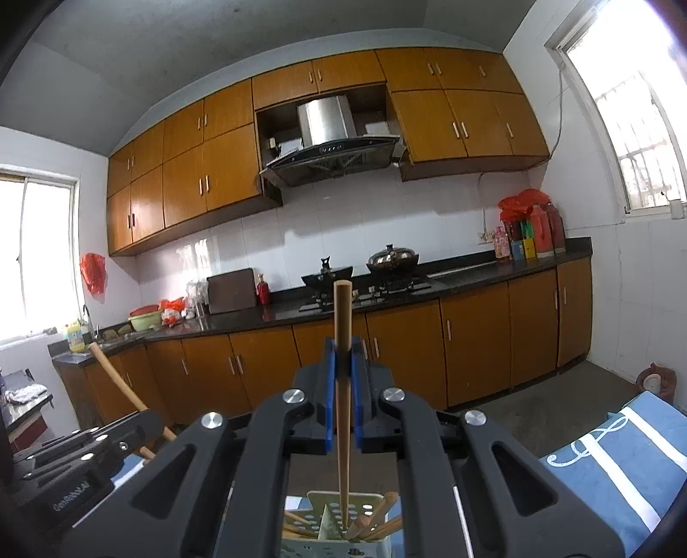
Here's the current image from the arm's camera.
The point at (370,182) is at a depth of 1.79 m.
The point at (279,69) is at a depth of 1.40 m.
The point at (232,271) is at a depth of 1.87 m.
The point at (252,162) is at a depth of 1.47 m.
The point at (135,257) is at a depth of 2.00 m.
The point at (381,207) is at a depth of 1.80 m.
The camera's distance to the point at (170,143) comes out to 1.50 m.
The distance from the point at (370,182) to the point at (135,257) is 2.29 m.
